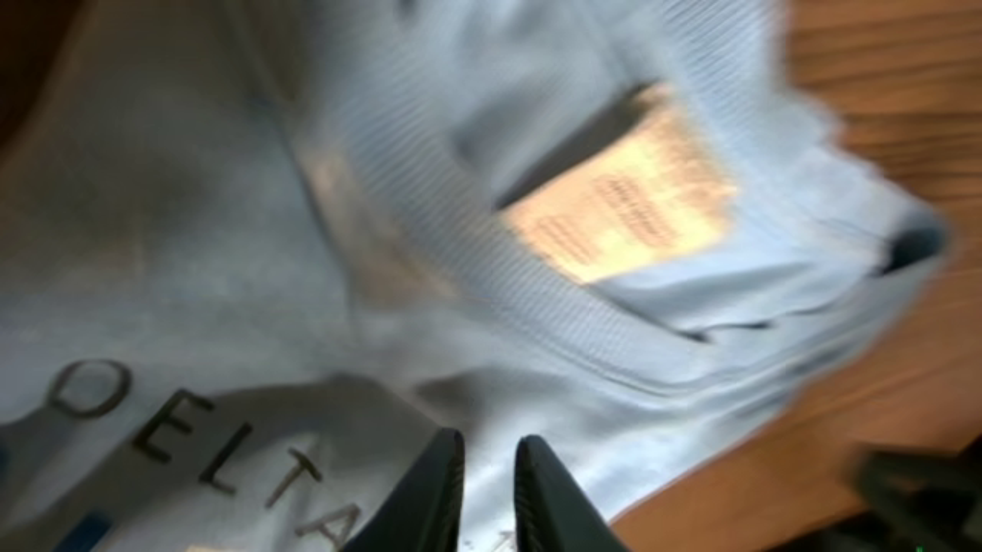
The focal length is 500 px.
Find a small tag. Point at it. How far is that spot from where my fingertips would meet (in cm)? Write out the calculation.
Where the fingertips would meet: pixel (487, 453), depth ≈ 9.5 cm
Small tag: pixel (629, 212), depth ≈ 13.5 cm
Forward = object depth − fingertip depth = 13.5 − 9.5 = 4.0 cm
Right of the fingertips ≈ 3.8 cm
Down from the fingertips ≈ -5.1 cm
Total distance = √(forward² + right² + down²) = √(4.0² + 3.8² + (-5.1)²) = 7.5 cm
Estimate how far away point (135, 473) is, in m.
0.126
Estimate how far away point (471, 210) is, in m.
0.122
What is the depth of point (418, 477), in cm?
7.2
